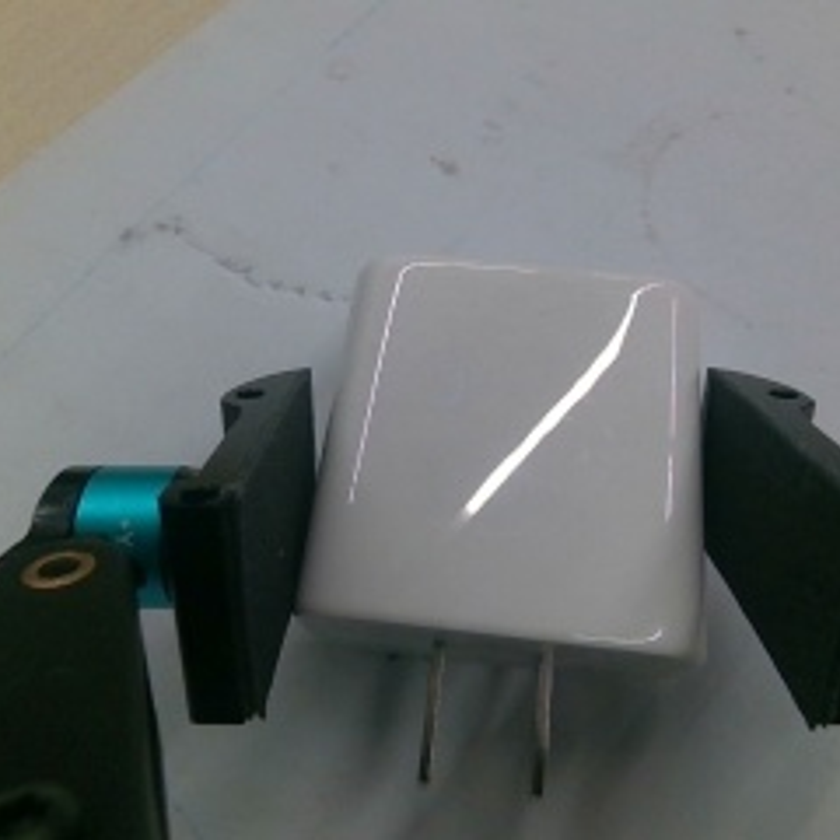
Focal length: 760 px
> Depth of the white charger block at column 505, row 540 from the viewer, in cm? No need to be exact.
Around 8 cm.
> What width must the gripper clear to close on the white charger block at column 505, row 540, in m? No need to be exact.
Around 0.04 m.
